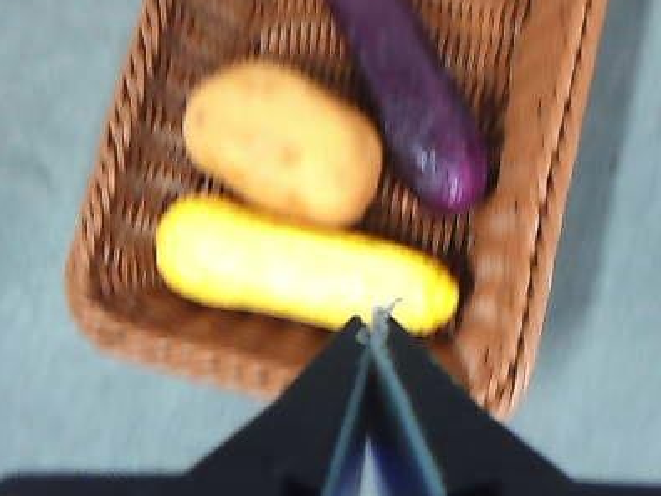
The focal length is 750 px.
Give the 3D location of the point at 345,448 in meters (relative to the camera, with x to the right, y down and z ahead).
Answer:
(0.002, 0.023, 0.091)

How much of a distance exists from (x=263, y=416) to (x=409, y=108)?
0.232 m

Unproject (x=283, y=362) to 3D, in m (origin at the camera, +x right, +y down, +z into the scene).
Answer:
(-0.018, 0.044, 0.299)

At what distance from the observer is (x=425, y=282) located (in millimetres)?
308

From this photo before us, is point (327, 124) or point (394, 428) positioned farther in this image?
point (327, 124)

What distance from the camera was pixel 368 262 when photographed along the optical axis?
308mm

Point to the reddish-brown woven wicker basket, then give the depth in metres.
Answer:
(568, 121), 0.283 metres

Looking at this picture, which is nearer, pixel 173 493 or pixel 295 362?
pixel 173 493

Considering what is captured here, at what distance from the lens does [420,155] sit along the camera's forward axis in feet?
1.008

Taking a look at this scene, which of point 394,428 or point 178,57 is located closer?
point 394,428

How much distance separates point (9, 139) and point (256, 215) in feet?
0.542

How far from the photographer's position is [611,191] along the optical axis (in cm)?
33.7

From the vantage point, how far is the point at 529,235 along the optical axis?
28.0cm

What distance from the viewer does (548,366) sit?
1.098ft

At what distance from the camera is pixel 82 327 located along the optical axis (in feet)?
1.033

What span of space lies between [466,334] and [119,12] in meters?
0.246

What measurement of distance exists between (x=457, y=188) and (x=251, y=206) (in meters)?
0.089

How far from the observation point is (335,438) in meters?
0.089
